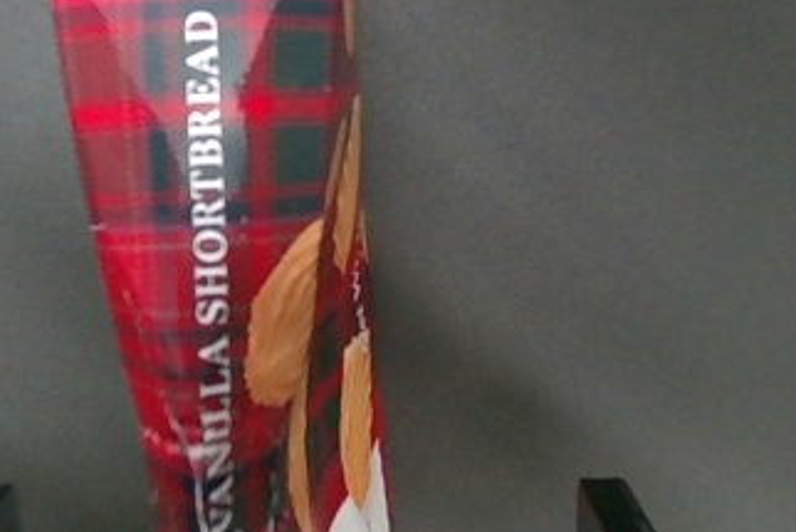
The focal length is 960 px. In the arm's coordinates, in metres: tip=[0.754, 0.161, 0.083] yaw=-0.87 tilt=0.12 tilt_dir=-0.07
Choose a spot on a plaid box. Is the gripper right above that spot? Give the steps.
Plaid box: at (221, 221)
Going straight down, the gripper lands at: (291, 490)
Error right in the picture ≈ -0.008 m
Error up in the picture ≈ 0.051 m
Picture right, in the arm's axes = (cos(yaw), sin(yaw)) = (cos(-0.87), sin(-0.87)) = (0.645, -0.764)
Picture up, in the arm's axes = (-sin(yaw), cos(yaw)) = (0.764, 0.645)
Move = error right * picture right + error up * picture up = -0.008 * (0.645, -0.764) + 0.051 * (0.764, 0.645) = (0.034, 0.039) m
Target = tip + move = (0.754, 0.161) + (0.034, 0.039) = (0.788, 0.200) m
Length of the move = sqrt(0.034^2 + 0.039^2) = 0.052 m
Lined up (within 0.02 m)? 0.052 >= 0.02, so no
